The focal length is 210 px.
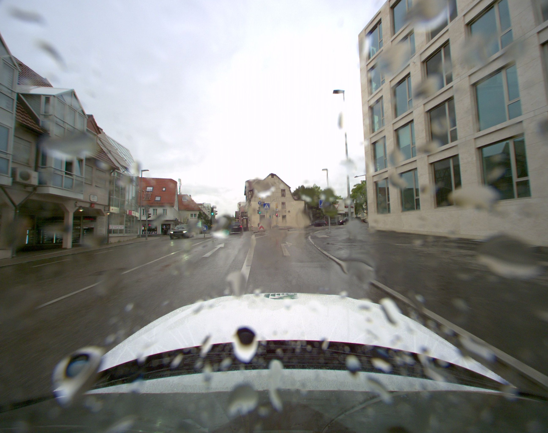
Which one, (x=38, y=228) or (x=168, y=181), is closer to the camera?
(x=38, y=228)

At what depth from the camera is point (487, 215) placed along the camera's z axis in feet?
36.8

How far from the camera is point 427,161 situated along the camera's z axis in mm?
14473

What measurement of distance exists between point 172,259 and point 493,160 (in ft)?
55.0

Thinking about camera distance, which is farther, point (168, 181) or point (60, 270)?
point (168, 181)

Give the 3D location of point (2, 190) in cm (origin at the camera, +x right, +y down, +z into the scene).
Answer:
(-1276, -112, 952)

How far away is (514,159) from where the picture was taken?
1040cm

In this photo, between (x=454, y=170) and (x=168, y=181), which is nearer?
(x=454, y=170)

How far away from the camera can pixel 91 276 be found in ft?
18.4

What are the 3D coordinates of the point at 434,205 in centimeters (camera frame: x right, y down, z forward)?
(1089, -68, 1423)

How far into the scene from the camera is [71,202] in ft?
43.3

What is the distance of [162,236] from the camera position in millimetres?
36916

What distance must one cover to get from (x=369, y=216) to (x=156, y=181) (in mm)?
43126

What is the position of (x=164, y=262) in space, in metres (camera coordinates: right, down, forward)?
(-4.03, 1.64, 7.27)

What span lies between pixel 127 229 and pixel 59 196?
26.7 feet

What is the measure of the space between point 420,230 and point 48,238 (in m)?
30.1

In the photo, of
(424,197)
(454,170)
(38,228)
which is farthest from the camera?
(38,228)

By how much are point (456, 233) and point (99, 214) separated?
2552 cm

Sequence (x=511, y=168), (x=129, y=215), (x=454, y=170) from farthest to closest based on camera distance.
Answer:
(x=129, y=215)
(x=454, y=170)
(x=511, y=168)

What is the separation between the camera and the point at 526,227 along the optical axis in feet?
32.1

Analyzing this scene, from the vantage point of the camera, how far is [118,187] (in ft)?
67.9

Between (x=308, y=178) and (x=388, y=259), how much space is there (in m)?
14.1

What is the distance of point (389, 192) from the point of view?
58.4 ft
